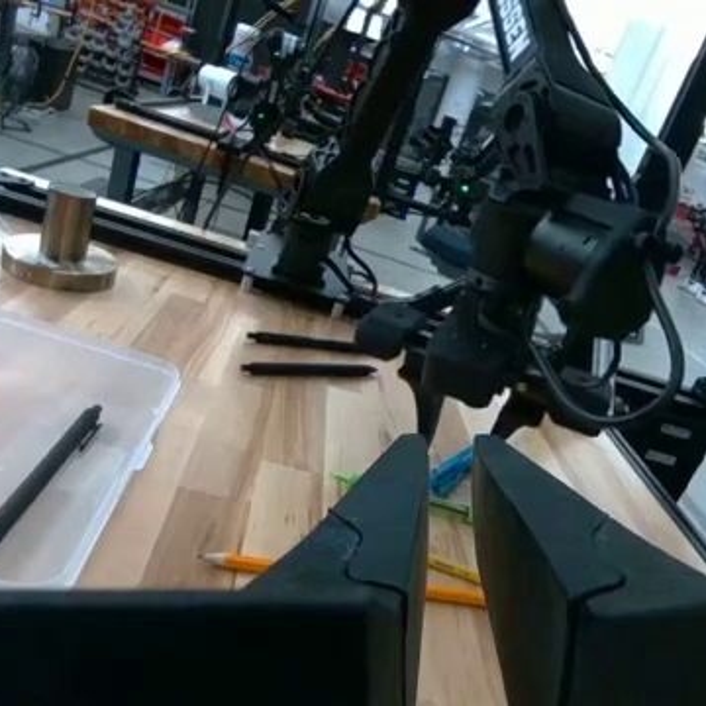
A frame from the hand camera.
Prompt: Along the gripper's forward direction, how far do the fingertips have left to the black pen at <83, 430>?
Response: roughly 24.1 cm

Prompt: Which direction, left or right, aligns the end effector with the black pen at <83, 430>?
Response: left

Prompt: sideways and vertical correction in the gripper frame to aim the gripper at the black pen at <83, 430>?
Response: left 19.8 cm, down 11.3 cm

